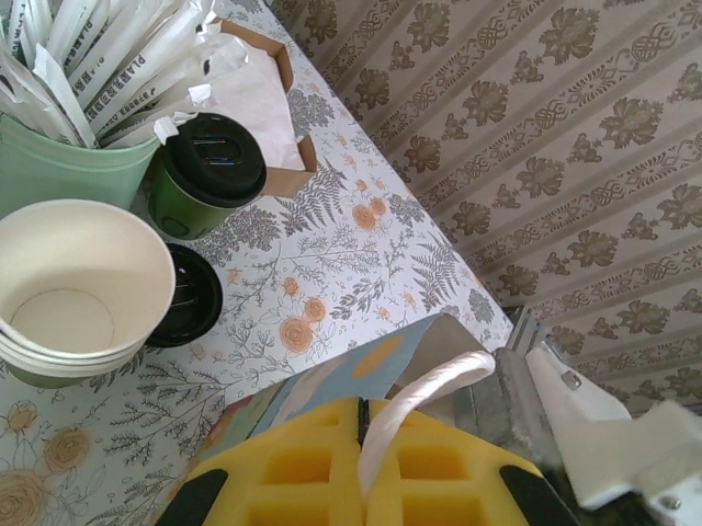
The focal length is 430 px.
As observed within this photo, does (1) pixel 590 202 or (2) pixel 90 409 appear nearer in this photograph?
(2) pixel 90 409

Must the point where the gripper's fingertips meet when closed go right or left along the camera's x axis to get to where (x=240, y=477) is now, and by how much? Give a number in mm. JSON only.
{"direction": "left", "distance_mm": 18}

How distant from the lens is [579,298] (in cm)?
71.8

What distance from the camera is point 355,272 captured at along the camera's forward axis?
55.7 cm

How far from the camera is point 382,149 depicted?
2.559 ft

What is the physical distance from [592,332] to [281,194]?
1.911 ft

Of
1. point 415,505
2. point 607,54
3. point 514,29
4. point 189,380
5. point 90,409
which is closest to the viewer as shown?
point 415,505

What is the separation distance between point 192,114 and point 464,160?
53.9cm

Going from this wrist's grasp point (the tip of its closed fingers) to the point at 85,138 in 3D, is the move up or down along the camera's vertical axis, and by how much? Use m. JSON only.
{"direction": "up", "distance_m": 0.106}

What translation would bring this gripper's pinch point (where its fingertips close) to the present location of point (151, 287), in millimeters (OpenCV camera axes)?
(-127, -20, 168)

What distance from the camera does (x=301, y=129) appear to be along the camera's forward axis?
605mm

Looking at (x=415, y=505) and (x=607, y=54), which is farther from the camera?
(x=607, y=54)

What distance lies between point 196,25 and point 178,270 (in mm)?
213

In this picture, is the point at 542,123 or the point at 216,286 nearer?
the point at 216,286

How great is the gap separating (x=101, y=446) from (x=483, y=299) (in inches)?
22.26

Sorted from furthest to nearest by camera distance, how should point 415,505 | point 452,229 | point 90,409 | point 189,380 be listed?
point 452,229 → point 189,380 → point 90,409 → point 415,505

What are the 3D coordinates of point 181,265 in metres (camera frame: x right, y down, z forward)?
(-0.159, 0.002, 0.391)

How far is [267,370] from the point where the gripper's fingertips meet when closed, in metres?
0.355

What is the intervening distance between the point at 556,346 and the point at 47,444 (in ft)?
2.499

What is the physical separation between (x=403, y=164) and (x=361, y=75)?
0.169 meters

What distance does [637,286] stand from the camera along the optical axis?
65.9 centimetres

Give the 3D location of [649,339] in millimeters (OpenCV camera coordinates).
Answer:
(481, 123, 689)

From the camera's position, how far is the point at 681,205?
1.889ft

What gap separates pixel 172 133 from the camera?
23.4 centimetres

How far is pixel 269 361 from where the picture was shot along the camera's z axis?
43.4 centimetres

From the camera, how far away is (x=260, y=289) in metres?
0.462

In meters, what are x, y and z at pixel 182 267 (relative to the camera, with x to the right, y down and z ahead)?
(-0.159, 0.004, 0.392)
